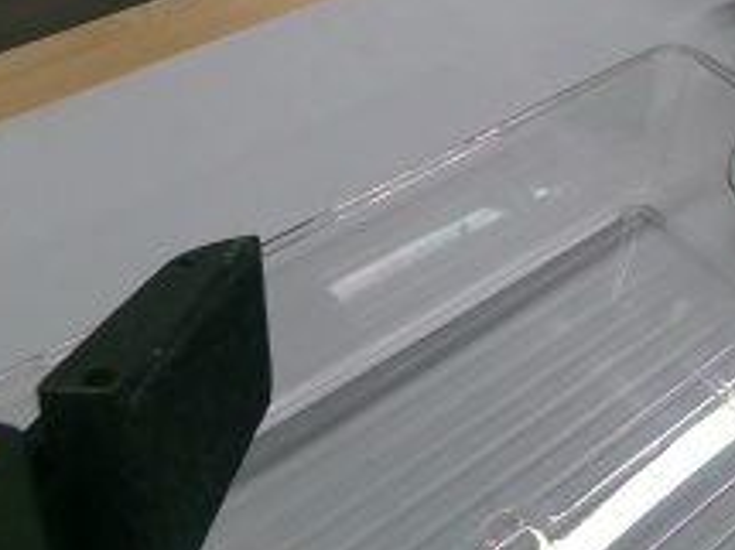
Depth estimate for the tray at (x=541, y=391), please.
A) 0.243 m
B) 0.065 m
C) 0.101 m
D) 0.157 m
A

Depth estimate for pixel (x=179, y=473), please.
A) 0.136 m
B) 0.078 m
B

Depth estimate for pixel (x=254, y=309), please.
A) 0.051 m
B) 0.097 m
B

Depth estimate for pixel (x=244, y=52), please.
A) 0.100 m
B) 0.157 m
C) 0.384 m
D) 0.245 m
C

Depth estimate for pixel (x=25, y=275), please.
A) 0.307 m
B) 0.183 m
A

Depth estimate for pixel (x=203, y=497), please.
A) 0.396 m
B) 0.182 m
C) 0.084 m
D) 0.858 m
C

